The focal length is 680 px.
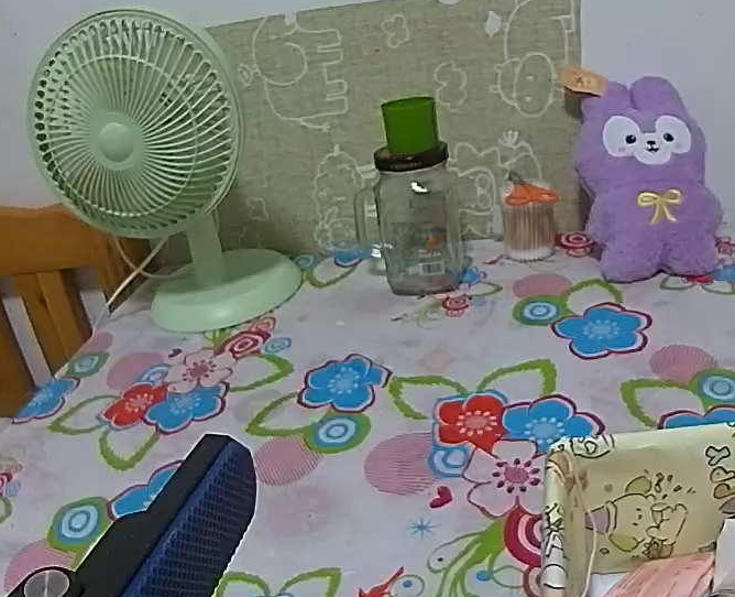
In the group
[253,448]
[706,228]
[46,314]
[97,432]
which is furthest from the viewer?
[46,314]

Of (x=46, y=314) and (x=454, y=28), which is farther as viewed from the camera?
(x=46, y=314)

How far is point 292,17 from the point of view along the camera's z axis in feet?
2.333

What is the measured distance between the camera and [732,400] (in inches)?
16.70

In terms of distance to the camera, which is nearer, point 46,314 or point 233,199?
point 233,199

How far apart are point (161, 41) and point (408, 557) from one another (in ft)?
1.447

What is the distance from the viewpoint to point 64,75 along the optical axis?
54.5 centimetres

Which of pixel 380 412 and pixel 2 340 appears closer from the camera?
pixel 380 412

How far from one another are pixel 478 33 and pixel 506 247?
23.5 centimetres

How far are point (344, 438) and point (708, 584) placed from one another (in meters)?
0.284

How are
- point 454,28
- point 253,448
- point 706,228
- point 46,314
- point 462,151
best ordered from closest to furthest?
point 253,448 → point 706,228 → point 454,28 → point 462,151 → point 46,314

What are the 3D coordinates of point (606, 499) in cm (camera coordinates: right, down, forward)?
(10.5, 9.3, 28.6)

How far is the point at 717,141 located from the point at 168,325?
2.100 ft

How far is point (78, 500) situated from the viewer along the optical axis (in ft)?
1.504

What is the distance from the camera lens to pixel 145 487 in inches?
18.34

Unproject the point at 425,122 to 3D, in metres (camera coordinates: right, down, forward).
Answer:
(0.051, -0.162, 0.614)

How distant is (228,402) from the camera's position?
21.65 inches

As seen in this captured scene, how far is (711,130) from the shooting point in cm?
67.7

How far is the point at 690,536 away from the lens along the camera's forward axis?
28.3 cm

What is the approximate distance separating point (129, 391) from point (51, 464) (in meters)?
0.112

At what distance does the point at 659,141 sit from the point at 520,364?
0.275 meters

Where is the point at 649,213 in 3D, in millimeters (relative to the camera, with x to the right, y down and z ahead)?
(262, -79, 591)

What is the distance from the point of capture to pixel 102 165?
566 millimetres
